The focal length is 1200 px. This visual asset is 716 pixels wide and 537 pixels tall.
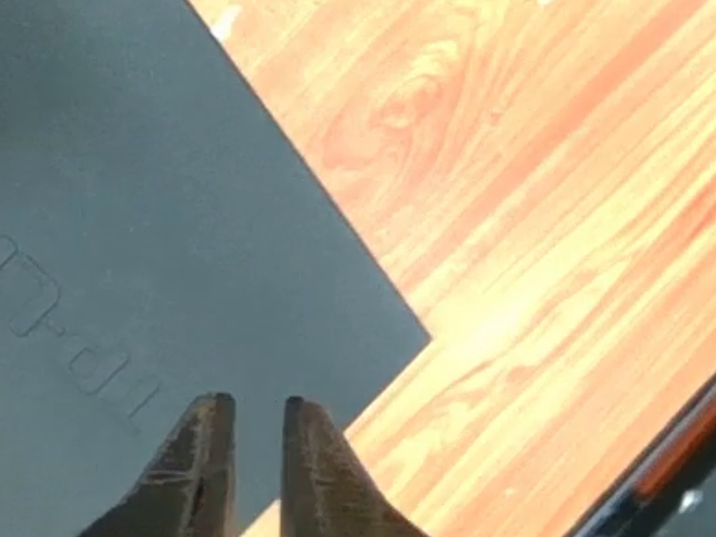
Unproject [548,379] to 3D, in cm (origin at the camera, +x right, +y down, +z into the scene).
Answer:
(5.0, 2.9, 32.3)

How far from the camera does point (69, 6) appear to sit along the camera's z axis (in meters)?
0.169

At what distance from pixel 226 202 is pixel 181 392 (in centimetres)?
3.6

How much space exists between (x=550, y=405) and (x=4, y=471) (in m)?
0.172

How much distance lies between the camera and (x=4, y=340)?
0.186 meters

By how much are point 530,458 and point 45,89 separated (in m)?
0.204

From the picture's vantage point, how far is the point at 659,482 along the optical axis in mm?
387

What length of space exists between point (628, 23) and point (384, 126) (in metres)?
0.069

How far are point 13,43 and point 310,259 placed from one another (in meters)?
0.073

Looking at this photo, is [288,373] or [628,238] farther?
[628,238]

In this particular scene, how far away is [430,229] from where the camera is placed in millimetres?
271

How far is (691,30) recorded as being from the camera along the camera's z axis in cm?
29.3

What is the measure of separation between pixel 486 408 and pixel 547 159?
0.069m

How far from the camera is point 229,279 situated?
208 millimetres

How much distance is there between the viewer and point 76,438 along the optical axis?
7.97 inches

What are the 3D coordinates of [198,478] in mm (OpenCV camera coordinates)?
(-16, 20, 114)

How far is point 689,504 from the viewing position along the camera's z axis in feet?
1.301

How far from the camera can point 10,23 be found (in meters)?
0.165

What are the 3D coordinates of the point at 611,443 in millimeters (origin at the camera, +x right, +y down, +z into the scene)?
(73, 51, 356)
